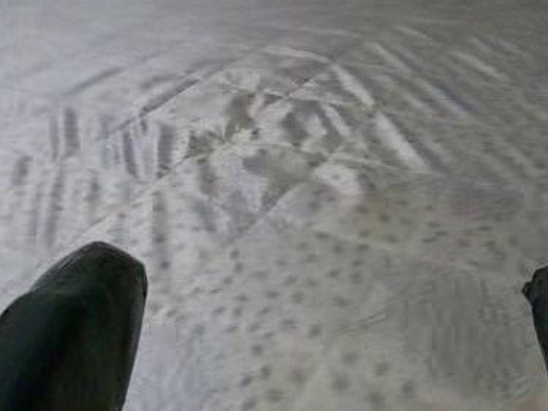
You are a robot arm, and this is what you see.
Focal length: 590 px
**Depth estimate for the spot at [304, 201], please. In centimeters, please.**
42.3

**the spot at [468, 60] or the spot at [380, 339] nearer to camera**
spot at [380, 339]

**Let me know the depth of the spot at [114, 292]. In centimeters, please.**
8.6

